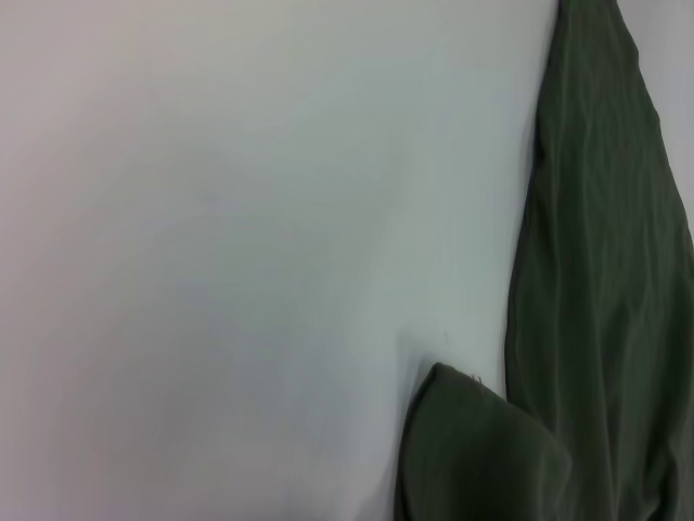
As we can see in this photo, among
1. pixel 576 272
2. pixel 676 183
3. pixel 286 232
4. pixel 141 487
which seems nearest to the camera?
pixel 141 487

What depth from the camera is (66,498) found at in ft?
0.400

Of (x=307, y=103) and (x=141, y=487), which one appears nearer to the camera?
(x=141, y=487)

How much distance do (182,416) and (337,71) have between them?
11.7 cm

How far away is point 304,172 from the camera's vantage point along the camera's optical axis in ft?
0.616

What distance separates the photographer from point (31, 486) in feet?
0.384

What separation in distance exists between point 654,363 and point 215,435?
0.419 metres

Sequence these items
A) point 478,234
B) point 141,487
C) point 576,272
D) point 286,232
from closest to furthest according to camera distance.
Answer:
1. point 141,487
2. point 286,232
3. point 478,234
4. point 576,272

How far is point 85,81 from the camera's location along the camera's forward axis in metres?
0.135

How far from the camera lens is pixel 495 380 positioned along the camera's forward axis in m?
0.274

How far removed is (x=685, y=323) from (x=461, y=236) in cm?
37.2

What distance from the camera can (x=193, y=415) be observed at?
5.79 inches

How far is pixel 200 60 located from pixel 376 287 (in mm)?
88

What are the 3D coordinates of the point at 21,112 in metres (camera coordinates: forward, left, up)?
(0.123, 0.059, 0.028)

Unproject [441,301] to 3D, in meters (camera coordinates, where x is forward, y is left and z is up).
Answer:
(0.245, -0.038, -0.013)

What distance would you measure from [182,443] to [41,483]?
3.2 cm

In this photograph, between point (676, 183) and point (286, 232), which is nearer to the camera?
point (286, 232)

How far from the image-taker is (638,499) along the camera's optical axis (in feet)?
1.328

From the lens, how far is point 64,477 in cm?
12.2

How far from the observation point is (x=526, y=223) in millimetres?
318

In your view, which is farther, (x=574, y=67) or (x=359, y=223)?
(x=574, y=67)

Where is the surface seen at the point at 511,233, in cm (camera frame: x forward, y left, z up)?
(30.6, -8.0, 1.4)
